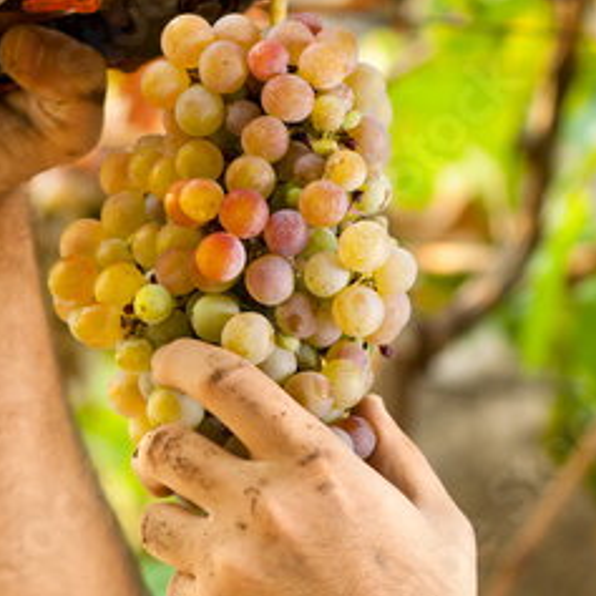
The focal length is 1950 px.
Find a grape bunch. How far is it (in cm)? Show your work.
Pixel: (245, 222)
Edge pixels: (204, 433), (290, 21)
Size in the image = sqrt((290 - 204)^2 + (433 - 21)^2) = 421 px
Physical size: about 16.0 cm
Distance from the camera = focal length * physical size / size in the image = 1950 * 16.0 / 421 = 74.1 cm
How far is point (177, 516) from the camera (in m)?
0.748
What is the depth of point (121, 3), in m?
0.777
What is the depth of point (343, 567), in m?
0.720
